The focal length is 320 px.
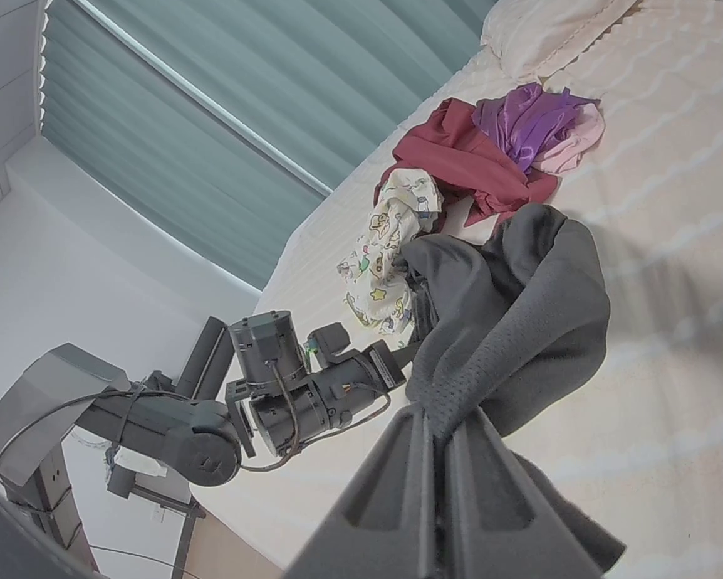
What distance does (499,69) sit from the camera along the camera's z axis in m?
0.651

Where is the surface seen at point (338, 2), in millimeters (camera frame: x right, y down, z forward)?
(-170, -1272, 1142)

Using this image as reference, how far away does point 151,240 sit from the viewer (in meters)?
2.774

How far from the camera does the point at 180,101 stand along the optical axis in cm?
174.2

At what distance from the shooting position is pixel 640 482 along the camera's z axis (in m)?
0.153

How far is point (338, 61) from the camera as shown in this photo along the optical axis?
137.7 cm

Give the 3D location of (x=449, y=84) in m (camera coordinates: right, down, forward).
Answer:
(0.298, -0.739, 0.997)

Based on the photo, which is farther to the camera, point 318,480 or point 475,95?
point 475,95

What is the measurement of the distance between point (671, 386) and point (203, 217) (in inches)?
115.53

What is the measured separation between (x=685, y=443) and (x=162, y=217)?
3.327m

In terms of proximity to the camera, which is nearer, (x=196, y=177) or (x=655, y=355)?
(x=655, y=355)

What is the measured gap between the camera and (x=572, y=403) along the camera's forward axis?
224 millimetres

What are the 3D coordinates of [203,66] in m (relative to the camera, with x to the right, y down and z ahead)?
(-0.962, -1.198, 1.531)

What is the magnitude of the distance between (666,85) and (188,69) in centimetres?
218.6

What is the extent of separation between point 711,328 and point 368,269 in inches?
16.11

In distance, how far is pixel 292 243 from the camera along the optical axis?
181.2 cm

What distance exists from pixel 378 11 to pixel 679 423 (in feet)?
5.474

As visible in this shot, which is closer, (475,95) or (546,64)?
(546,64)

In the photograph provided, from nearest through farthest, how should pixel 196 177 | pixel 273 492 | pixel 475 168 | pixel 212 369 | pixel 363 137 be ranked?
pixel 475 168, pixel 273 492, pixel 363 137, pixel 196 177, pixel 212 369

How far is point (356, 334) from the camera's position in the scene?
60.0 centimetres

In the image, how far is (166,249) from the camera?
2.835m

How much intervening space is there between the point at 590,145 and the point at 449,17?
1279 millimetres

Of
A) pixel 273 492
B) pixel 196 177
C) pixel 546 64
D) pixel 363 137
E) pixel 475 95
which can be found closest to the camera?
pixel 546 64
